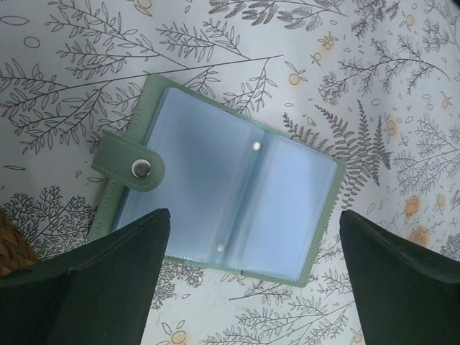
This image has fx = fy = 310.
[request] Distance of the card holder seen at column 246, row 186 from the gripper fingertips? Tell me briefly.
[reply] About 0.063 m straight-line.
